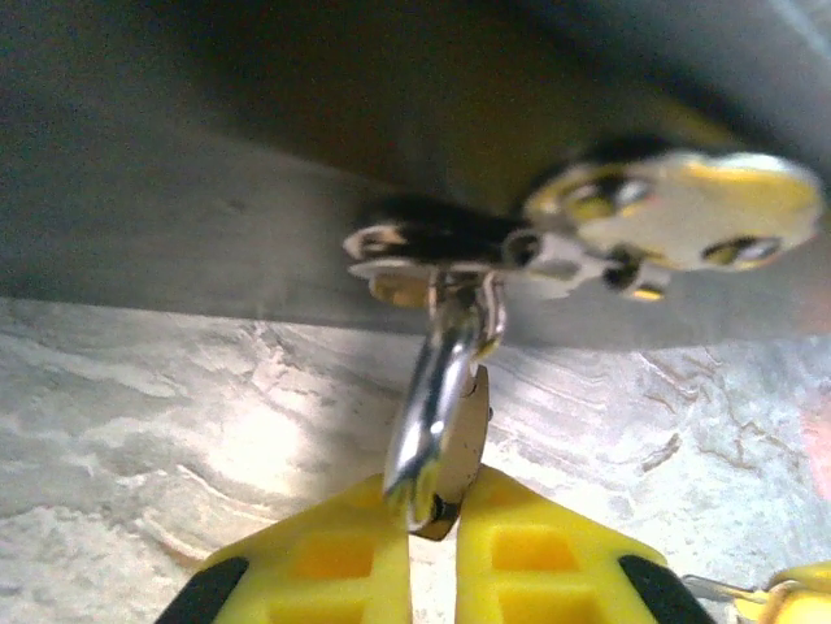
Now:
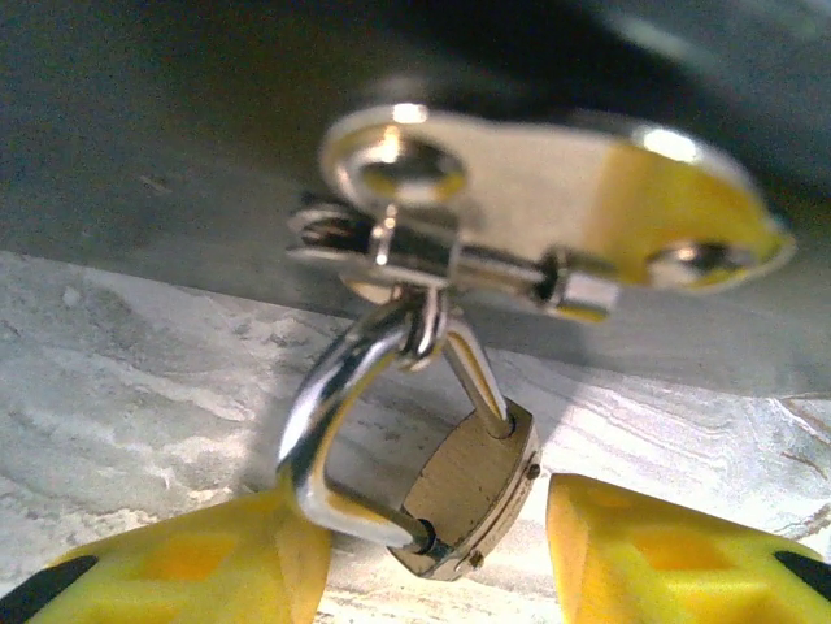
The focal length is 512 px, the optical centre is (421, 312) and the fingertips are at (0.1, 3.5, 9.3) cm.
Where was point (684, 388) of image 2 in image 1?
[574, 345]
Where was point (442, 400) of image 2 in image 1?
[371, 364]
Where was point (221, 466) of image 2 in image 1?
[153, 447]
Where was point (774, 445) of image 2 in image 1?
[637, 388]
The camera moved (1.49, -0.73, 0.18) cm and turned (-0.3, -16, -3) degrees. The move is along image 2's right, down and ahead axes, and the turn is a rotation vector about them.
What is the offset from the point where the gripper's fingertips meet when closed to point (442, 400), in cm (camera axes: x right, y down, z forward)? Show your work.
Match in image 1: (371, 364)
Lens distortion: small
Corrected for the turn = (371, 364) rotated by (0.3, 16, 3) degrees = (512, 363)
Parallax in x = 512 - 442 = 70 px
Pixels from centre = 512 - 421 = 91 px
Depth = (focal length * move right - pixels from centre * move ahead) / parallax = (512 * 1.49 - 91 * 0.18) / 70 = (762.88 - 16.38) / 70 = 746.5 / 70 = 10.7 cm
Right of the camera = (x - centre x) * depth / focal length = (442 - 421) * 10.7 / 512 = 0.4 cm
Down from the camera = (y - centre y) * depth / focal length = (400 - 312) * 10.7 / 512 = 1.8 cm
Offset = (right, down, depth) - fingertips = (0.4, 1.8, 10.7) - (0.1, 3.5, 9.3) = (0.3, -1.7, 1.4) cm
Is that point where the fingertips would close? no
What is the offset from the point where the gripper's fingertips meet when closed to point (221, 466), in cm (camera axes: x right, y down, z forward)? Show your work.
Match in image 1: (153, 447)
Lens distortion: small
Corrected for the turn = (153, 447) rotated by (0.3, 16, 3) degrees = (310, 422)
Parallax in x = 310 - 221 = 89 px
Pixels from centre = 310 - 421 = -111 px
Depth = (focal length * move right - pixels from centre * move ahead) / parallax = (512 * 1.49 - (-111) * 0.18) / 89 = (762.88 - (-19.98)) / 89 = 782.86 / 89 = 8.8 cm
Right of the camera = (x - centre x) * depth / focal length = (221 - 421) * 8.8 / 512 = -3.4 cm
Down from the camera = (y - centre y) * depth / focal length = (466 - 312) * 8.8 / 512 = 2.6 cm
Offset = (right, down, depth) - fingertips = (-3.4, 2.6, 8.8) - (0.1, 3.5, 9.3) = (-3.5, -0.9, -0.5) cm
Is that point where the fingertips would close? maybe
